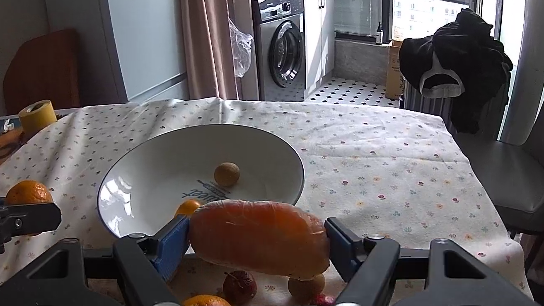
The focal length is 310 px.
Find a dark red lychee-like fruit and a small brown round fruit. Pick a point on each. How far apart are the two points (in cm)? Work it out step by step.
Dark red lychee-like fruit: pixel (239, 287), depth ≈ 20.6 cm
Small brown round fruit: pixel (226, 173), depth ≈ 31.8 cm
Offset in the image plane ≈ 7.6 cm
Depth offset = 31.8 - 20.6 = 11.2 cm
Straight-line distance = √(offset in the image plane² + depth offset²) = √(7.6² + 11.2²) = 13.5 cm
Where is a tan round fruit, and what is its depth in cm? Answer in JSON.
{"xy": [305, 287], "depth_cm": 20.3}
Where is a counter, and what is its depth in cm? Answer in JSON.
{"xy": [373, 156], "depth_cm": 36.3}
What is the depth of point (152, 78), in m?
1.10
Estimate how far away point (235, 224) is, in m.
0.13
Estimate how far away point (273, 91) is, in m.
1.87
